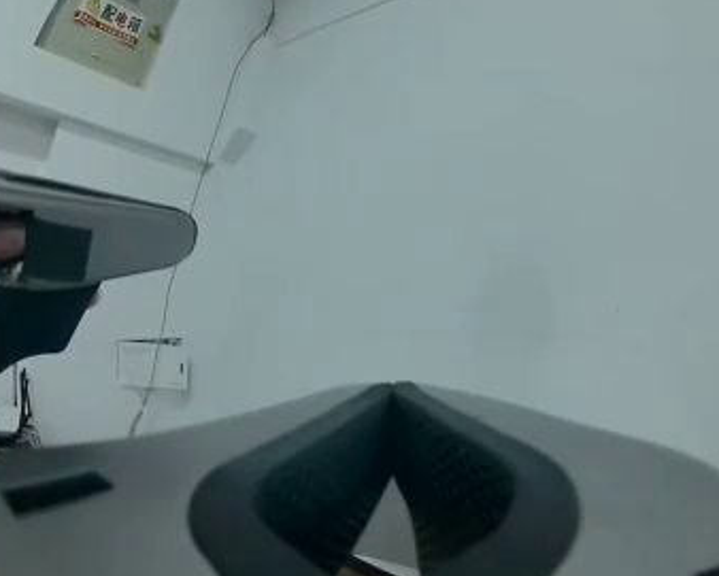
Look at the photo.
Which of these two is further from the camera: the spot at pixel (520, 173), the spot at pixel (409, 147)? The spot at pixel (409, 147)
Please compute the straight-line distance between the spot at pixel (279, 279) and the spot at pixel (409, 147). 691 mm
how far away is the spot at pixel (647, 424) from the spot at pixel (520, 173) 702 mm
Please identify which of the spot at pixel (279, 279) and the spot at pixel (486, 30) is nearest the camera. The spot at pixel (486, 30)
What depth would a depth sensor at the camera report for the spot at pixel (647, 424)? 577 mm
